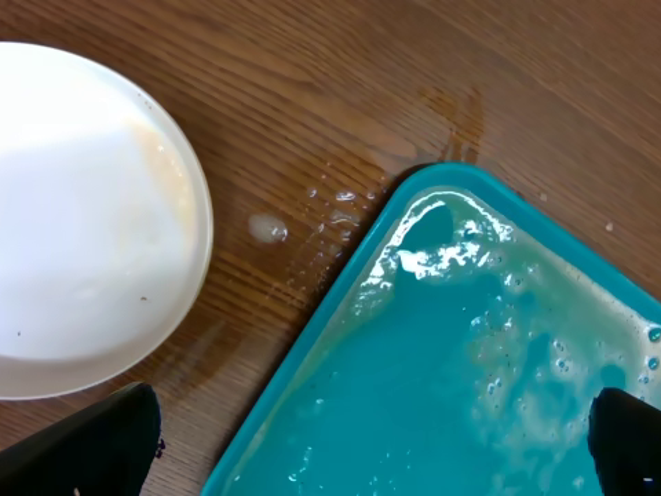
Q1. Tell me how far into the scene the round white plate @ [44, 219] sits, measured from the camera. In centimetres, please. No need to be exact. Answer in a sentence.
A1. I'd estimate 27 cm.

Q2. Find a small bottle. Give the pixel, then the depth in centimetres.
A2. I can't see the small bottle here.

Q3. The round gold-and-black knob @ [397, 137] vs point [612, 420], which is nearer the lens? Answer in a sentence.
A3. I'd need a view that shows the round gold-and-black knob, and this one doesn't.

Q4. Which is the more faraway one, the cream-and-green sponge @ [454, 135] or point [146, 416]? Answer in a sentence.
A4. I can't tell, because I don't see any cream-and-green sponge.

